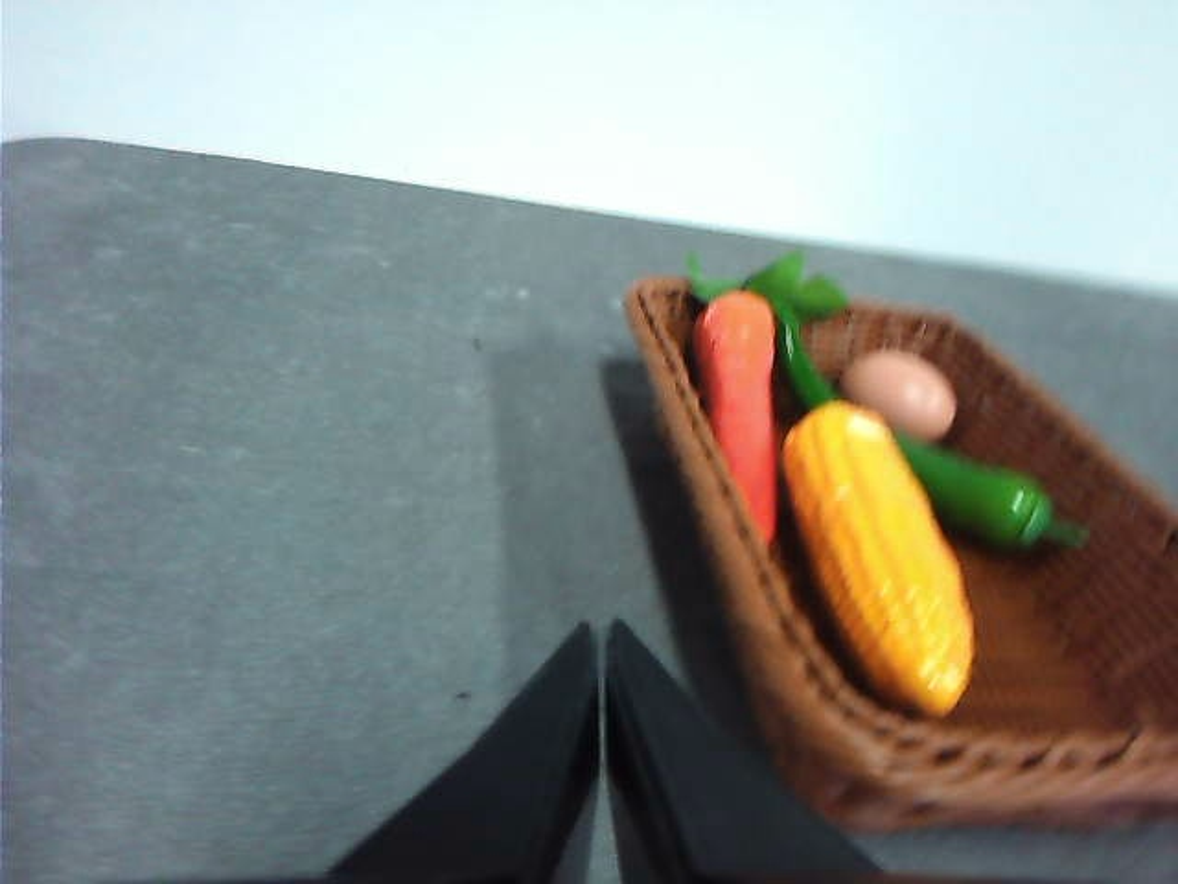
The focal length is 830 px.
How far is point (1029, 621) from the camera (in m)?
0.336
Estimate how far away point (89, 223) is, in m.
0.516
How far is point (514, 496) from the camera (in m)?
0.362
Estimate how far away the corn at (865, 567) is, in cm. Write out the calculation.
Real span ~ 4.5 cm
Endpoints: (822, 587), (941, 533)
Span in the image = sqrt((941 - 822)**2 + (587 - 533)**2) = 131 px
Distance from the camera = focal length * real span / span in the image = 830 * 4.5 / 131 = 28.5 cm
